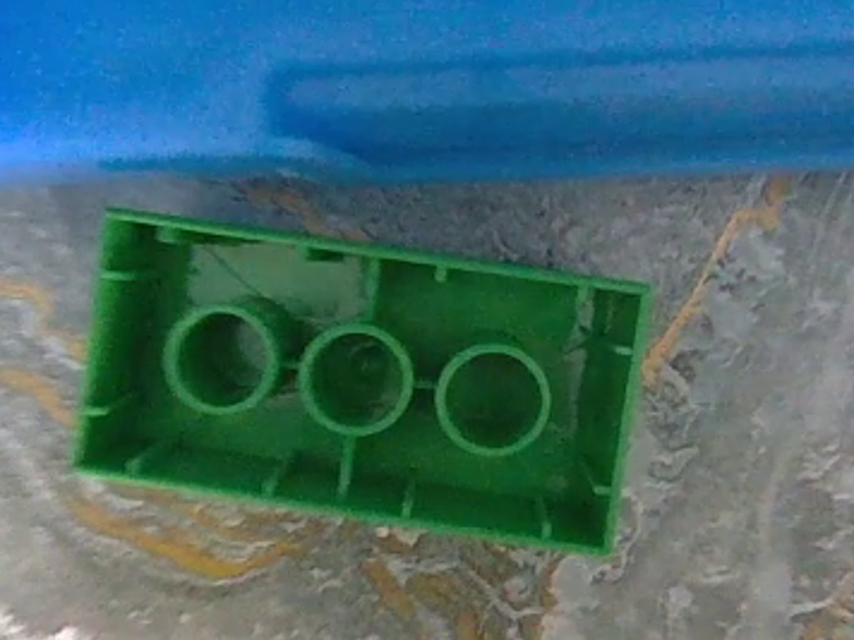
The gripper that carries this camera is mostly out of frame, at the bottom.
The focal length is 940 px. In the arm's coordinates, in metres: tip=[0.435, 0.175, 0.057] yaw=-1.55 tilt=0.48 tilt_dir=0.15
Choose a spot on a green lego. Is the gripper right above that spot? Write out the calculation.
Green lego: pixel (349, 379)
Going straight down, the gripper lands at: (440, 541)
Error right in the image ≈ -0.011 m
Error up in the image ≈ 0.023 m
Image right, in the arm's axes = (cos(yaw), sin(yaw)) = (cos(-1.55), sin(-1.55)) = (0.021, -1.000)
Image up, in the arm's axes = (-sin(yaw), cos(yaw)) = (1.000, 0.021)
Move = error right × image right + error up × image up = -0.011 × (0.021, -1.000) + 0.023 × (1.000, 0.021) = (0.023, 0.011) m
Target = tip + move = (0.435, 0.175) + (0.023, 0.011) = (0.458, 0.186) m
Length of the move = √(0.023² + 0.011²) = 0.025 m
Lined up (within 0.02 m)? 0.025 ≥ 0.02, so no
